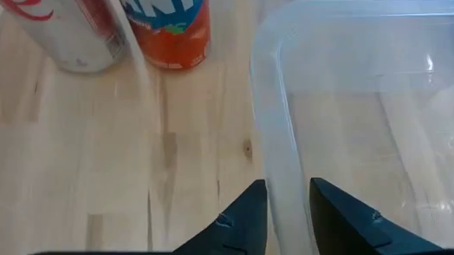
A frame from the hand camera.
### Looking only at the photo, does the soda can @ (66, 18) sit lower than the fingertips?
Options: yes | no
no

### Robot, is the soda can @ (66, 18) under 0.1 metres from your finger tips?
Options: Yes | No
No

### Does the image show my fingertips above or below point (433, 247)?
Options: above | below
above

